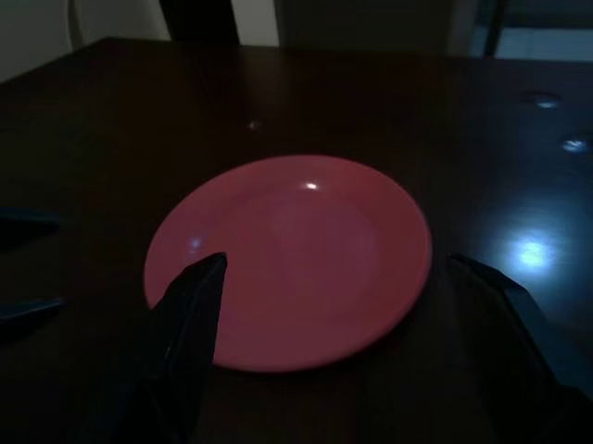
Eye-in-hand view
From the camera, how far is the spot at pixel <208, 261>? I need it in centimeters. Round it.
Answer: 10cm
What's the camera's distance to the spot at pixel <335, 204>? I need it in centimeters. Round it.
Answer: 29cm
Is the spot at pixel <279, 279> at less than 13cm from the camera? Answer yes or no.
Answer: No
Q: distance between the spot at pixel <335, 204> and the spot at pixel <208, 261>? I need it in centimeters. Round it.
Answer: 20cm
